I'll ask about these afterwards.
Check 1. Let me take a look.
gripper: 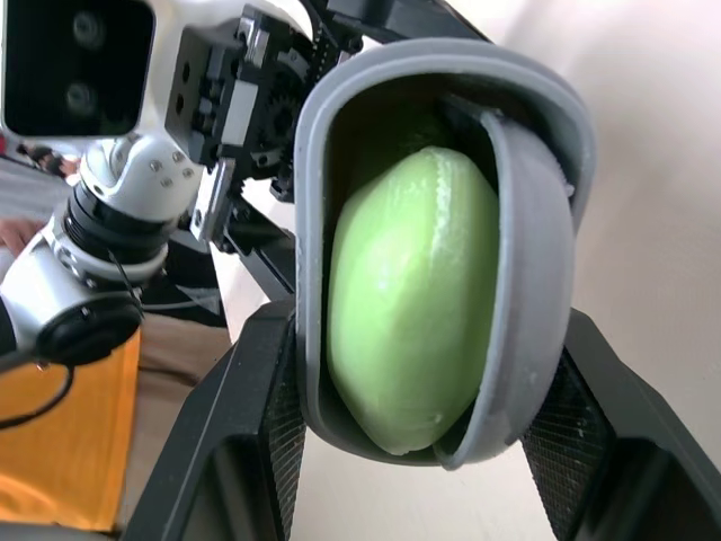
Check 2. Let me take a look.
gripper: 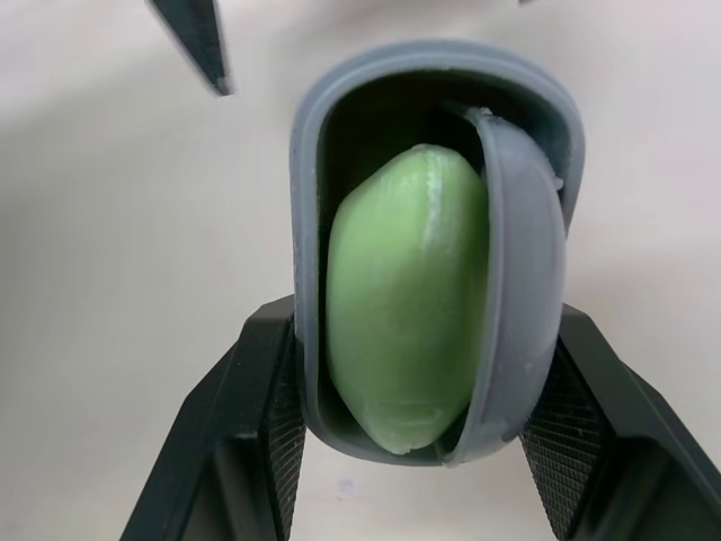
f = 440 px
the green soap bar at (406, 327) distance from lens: 56 millimeters
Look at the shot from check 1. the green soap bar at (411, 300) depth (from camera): 56 millimeters
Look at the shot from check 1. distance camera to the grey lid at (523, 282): 55 millimeters
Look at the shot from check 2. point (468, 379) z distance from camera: 60 millimeters
